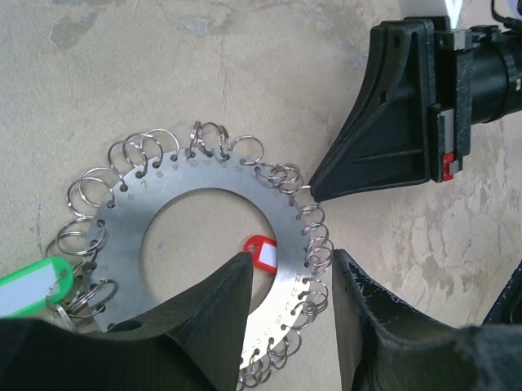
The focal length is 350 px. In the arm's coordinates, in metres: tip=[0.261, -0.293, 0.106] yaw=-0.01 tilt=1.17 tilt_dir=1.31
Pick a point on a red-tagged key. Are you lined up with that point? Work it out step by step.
Red-tagged key: at (261, 244)
Where the gripper would land, going straight down: (224, 270)
Error right in the picture ≈ 0.023 m
Error up in the picture ≈ 0.018 m
Picture right, in the arm's axes = (cos(yaw), sin(yaw)) = (cos(-0.01), sin(-0.01)) = (1.000, -0.010)
Picture up, in the arm's axes = (-sin(yaw), cos(yaw)) = (0.010, 1.000)
Move = error right * picture right + error up * picture up = 0.023 * (1.000, -0.010) + 0.018 * (0.010, 1.000) = (0.023, 0.018) m
Goal = tip + move = (0.261, -0.293) + (0.023, 0.018) = (0.284, -0.275) m
Distance to move = sqrt(0.023^2 + 0.018^2) = 0.029 m
Lined up (within 0.02 m)? 0.029 >= 0.02, so no
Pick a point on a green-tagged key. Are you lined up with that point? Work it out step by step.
Green-tagged key: at (11, 297)
Where the gripper would land, going straight down: (224, 270)
Error right in the picture ≈ -0.104 m
Error up in the picture ≈ -0.017 m
Picture right, in the arm's axes = (cos(yaw), sin(yaw)) = (cos(-0.01), sin(-0.01)) = (1.000, -0.010)
Picture up, in the arm's axes = (-sin(yaw), cos(yaw)) = (0.010, 1.000)
Move = error right * picture right + error up * picture up = -0.104 * (1.000, -0.010) + (-0.017) * (0.010, 1.000) = (-0.104, -0.016) m
Goal = tip + move = (0.261, -0.293) + (-0.104, -0.016) = (0.157, -0.309) m
Distance to move = sqrt((-0.104)^2 + (-0.016)^2) = 0.105 m
Lined up (within 0.02 m)? 0.105 >= 0.02, so no
